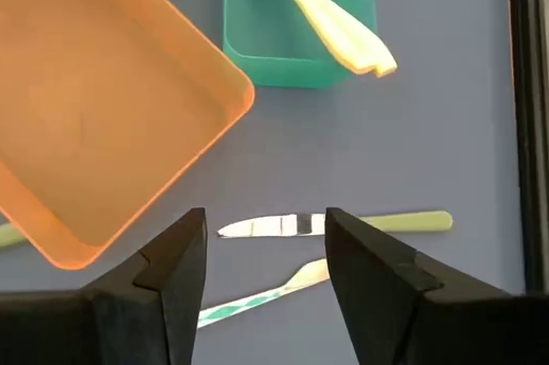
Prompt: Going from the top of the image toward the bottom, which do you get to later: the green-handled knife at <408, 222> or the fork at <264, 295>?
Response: the fork

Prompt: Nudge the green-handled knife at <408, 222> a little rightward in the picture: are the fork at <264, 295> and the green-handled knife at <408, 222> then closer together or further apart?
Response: further apart

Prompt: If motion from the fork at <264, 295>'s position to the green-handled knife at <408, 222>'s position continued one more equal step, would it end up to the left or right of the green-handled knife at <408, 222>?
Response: right

